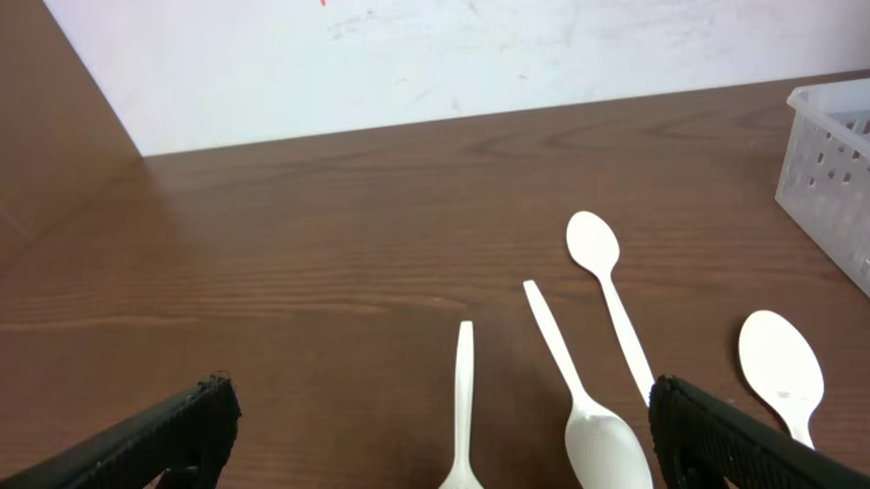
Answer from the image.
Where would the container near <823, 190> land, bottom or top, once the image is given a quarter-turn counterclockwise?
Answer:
Top.
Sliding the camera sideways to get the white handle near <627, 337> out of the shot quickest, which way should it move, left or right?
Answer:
Left.
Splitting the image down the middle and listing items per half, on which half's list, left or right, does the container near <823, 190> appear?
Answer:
Right.
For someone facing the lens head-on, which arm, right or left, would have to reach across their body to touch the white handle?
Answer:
Right.
